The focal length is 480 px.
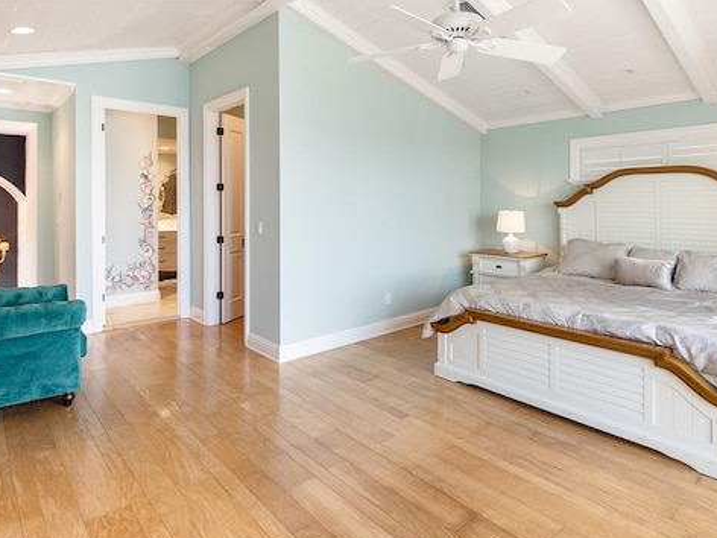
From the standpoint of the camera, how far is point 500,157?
572 cm

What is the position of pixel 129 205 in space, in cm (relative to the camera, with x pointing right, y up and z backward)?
(-306, 86, -669)

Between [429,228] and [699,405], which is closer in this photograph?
[699,405]

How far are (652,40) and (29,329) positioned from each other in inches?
189

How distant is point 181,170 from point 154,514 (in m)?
4.21

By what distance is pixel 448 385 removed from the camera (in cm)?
357

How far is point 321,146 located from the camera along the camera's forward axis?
14.2 feet

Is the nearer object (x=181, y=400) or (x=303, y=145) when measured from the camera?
(x=181, y=400)

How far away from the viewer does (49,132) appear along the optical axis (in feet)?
21.5

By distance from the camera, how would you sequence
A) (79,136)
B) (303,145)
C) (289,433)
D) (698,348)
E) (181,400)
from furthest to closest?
(79,136), (303,145), (181,400), (289,433), (698,348)

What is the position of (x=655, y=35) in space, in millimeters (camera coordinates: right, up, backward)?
(2269, 1780, -3439)

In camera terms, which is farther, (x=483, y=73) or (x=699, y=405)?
(x=483, y=73)

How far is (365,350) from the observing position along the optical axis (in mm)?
4447

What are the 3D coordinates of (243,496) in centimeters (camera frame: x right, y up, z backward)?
(-52, -103, -228)

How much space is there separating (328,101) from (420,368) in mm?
2510

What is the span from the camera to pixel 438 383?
11.8ft

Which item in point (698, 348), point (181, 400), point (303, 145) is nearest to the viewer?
point (698, 348)

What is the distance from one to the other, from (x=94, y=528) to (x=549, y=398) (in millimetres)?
2488

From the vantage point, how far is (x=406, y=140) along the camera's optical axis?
504 centimetres

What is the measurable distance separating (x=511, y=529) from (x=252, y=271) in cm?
318

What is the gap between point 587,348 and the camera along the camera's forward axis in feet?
9.23

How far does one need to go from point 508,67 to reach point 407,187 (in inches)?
60.4

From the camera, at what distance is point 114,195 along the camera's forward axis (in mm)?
6563
